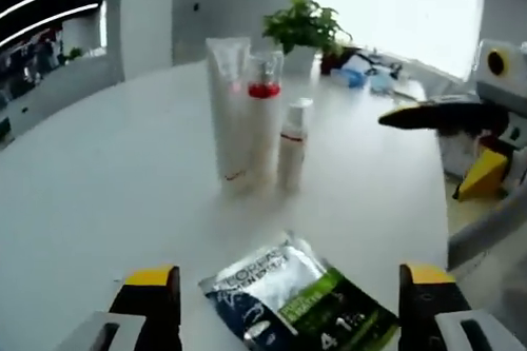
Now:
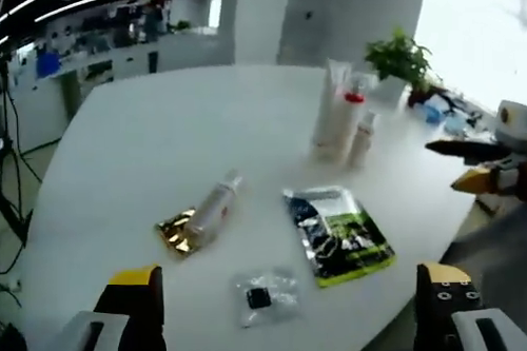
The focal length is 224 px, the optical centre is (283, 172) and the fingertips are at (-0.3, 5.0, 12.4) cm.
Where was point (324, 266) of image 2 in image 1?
out of view
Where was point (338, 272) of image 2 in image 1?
out of view
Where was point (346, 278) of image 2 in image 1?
out of view
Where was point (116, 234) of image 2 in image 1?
out of view
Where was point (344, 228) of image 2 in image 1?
[314, 315]
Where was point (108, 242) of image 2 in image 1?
out of view
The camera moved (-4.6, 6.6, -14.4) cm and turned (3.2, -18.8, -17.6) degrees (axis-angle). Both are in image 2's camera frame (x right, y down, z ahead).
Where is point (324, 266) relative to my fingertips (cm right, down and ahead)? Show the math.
In image 1: out of view, so can't triangulate
Estimated depth ≈ 24.3 cm
Right of the camera ≈ 4.7 cm
Down from the camera ≈ 10.9 cm
From the fingertips = (right, down, depth) - fingertips = (4.7, 10.9, 24.3) - (-0.3, 5.0, 12.4) = (5.0, 5.9, 11.9) cm
Between the fingers? no
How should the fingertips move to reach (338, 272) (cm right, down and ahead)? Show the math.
In image 1: out of view, so can't triangulate
Estimated depth ≈ 23.8 cm
Right of the camera ≈ 6.5 cm
Down from the camera ≈ 11.6 cm
From the fingertips = (right, down, depth) - fingertips = (6.5, 11.6, 23.8) - (-0.3, 5.0, 12.4) = (6.8, 6.6, 11.4) cm
Between the fingers? no
